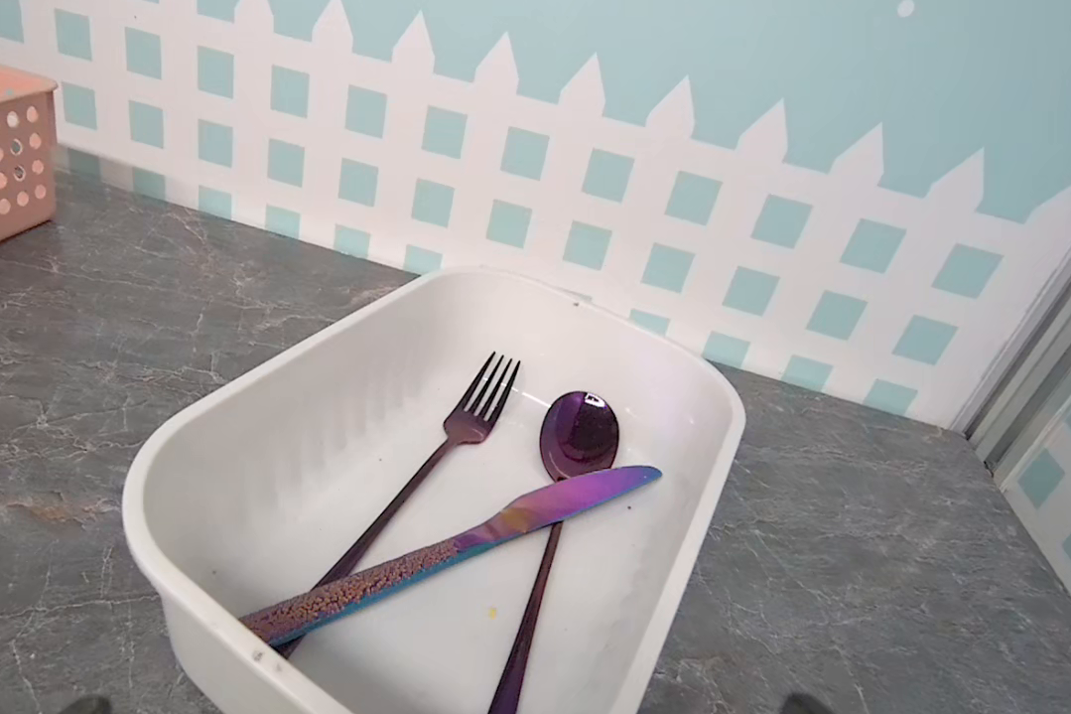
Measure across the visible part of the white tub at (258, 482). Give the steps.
Physical size ≈ 16.6 cm
Edge pixels: (271, 360), (640, 698)
Apparent size = √((640 - 271)² + (698 - 360)²) = 500 px
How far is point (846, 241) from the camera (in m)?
0.451
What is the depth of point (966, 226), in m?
0.428
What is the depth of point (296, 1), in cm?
46.8
